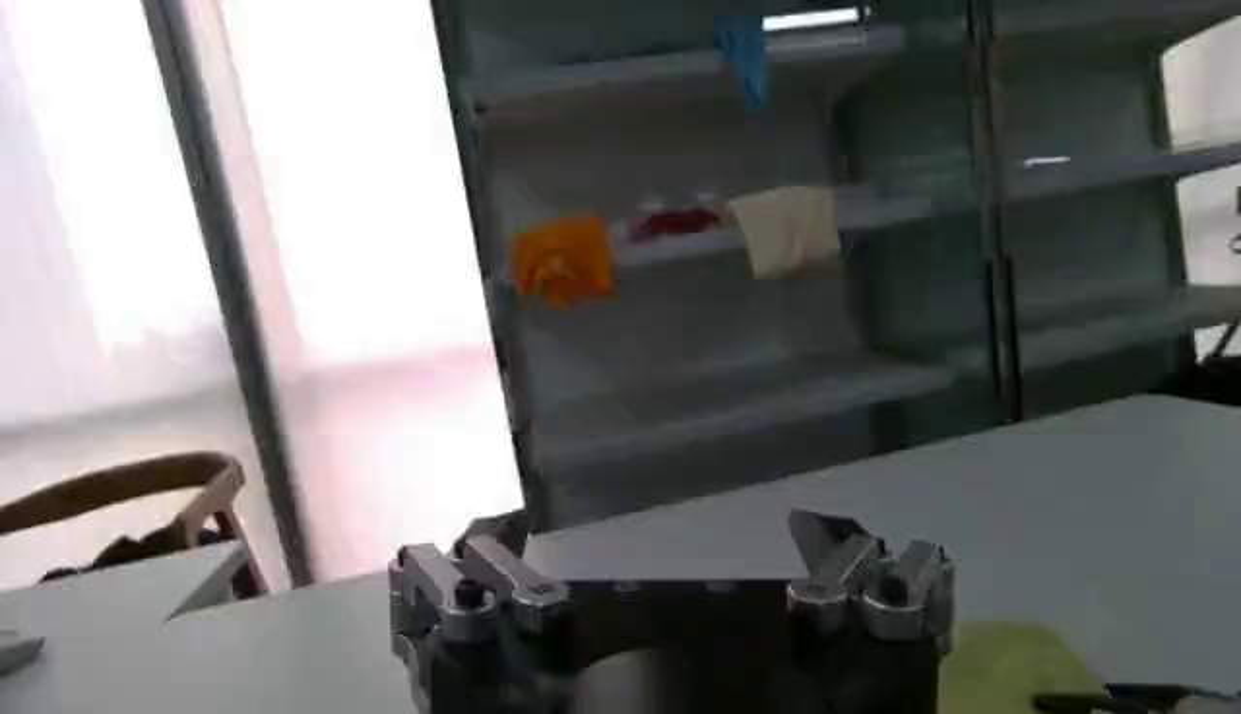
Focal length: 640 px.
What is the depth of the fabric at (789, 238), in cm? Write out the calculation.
Actual size ≈ 15.8 cm
Opposite edges: (778, 188), (796, 267)
Apparent size = √((796 - 778)² + (267 - 188)²) = 81 px
Depth = focal length · actual size / apparent size = 640 · 15.8 / 81 = 124.8 cm
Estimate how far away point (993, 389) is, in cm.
125.9
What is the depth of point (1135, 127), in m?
1.797
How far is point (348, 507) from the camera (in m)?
1.768
